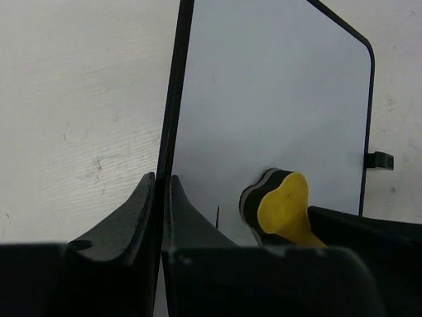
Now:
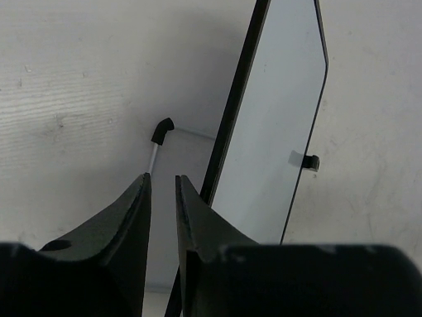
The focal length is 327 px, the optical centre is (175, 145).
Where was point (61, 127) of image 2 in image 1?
[100, 168]
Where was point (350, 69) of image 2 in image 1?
out of view
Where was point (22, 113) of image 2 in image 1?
[68, 161]
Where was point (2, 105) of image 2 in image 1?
[52, 156]
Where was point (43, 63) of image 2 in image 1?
[80, 116]
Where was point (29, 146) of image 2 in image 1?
[75, 188]
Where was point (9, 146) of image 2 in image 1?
[60, 190]
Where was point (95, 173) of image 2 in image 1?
hidden
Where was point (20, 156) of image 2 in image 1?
[69, 198]
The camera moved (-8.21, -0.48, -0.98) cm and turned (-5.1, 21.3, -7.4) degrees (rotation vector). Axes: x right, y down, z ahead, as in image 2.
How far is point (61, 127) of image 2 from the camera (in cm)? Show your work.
In image 1: (100, 168)
Lens distortion: small
Corrected for the turn = (100, 168) rotated by (5.1, -21.3, 7.4) degrees = (-48, 120)
Parallax in x = -48 - 61 = -109 px
Pixels from centre = -48 - 175 = -223 px
Depth = (focal length · move right - pixels from centre · move ahead) / parallax = (327 · (-8.21) - (-223) · (-0.98)) / (-109) = (-2684.67 - 218.54) / (-109) = -2903.21 / (-109) = 26.6 cm
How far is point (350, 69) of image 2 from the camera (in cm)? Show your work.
In image 1: out of view, so can't triangulate
Depth ≈ 37.4 cm
